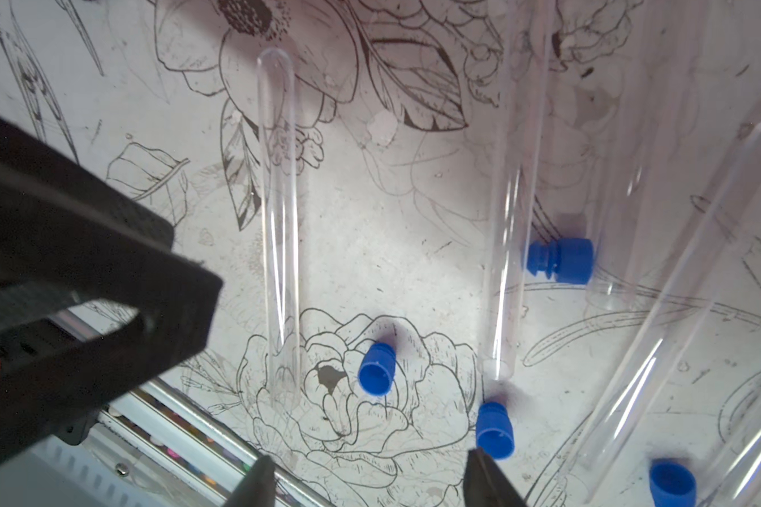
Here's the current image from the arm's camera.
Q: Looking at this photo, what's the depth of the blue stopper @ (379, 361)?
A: The estimated depth of the blue stopper @ (379, 361) from the camera is 15.9 cm.
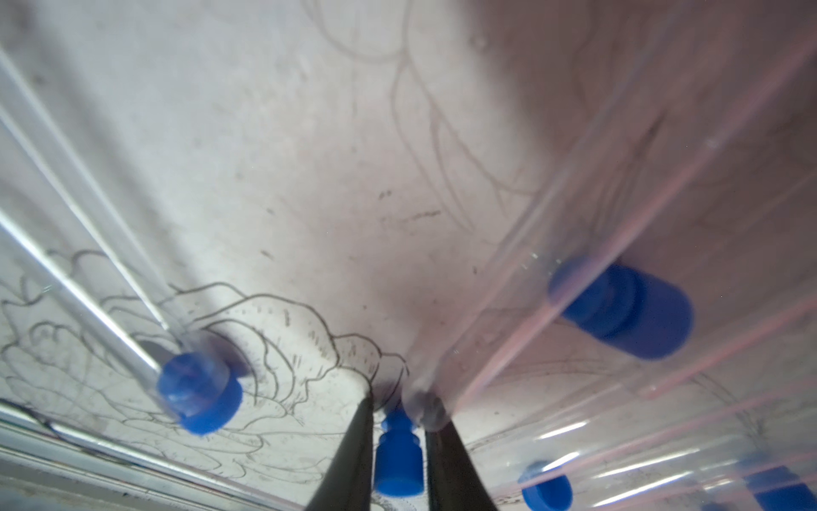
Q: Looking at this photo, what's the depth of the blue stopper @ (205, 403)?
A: The estimated depth of the blue stopper @ (205, 403) from the camera is 7.4 cm.
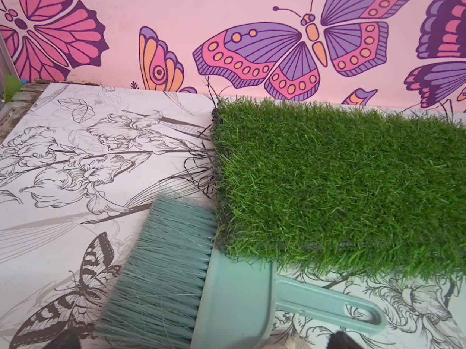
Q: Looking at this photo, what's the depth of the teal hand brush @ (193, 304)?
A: The estimated depth of the teal hand brush @ (193, 304) from the camera is 17.6 cm.
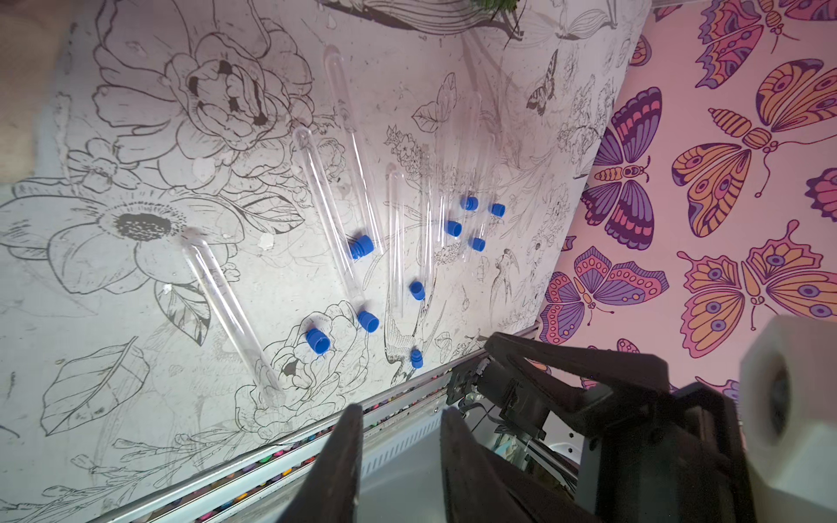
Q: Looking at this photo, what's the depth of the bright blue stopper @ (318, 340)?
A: The estimated depth of the bright blue stopper @ (318, 340) from the camera is 24.9 cm.
